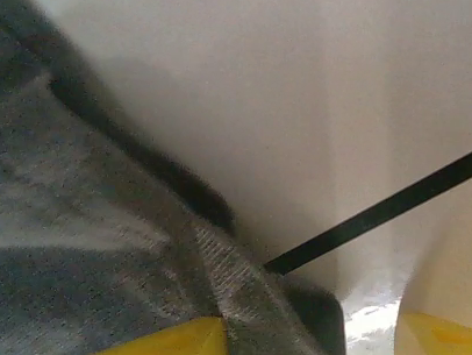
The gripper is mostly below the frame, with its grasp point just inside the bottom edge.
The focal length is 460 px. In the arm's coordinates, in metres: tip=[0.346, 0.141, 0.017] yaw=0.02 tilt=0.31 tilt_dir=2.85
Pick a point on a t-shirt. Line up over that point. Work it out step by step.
T-shirt: at (44, 222)
Where the gripper would land: (310, 338)
Offset right in the image: about -0.051 m
Offset up in the image: about 0.025 m
Image right, in the arm's axes = (cos(yaw), sin(yaw)) = (cos(0.02), sin(0.02)) = (1.000, 0.020)
Image up, in the arm's axes = (-sin(yaw), cos(yaw)) = (-0.020, 1.000)
Move = offset right * image right + offset up * image up = -0.051 * (1.000, 0.020) + 0.025 * (-0.020, 1.000) = (-0.051, 0.024) m
Target = tip + move = (0.346, 0.141) + (-0.051, 0.024) = (0.295, 0.165) m
Length of the move = sqrt((-0.051)^2 + 0.024^2) = 0.056 m
Lined up before moving (within 0.02 m)? 0.056 >= 0.02, so no
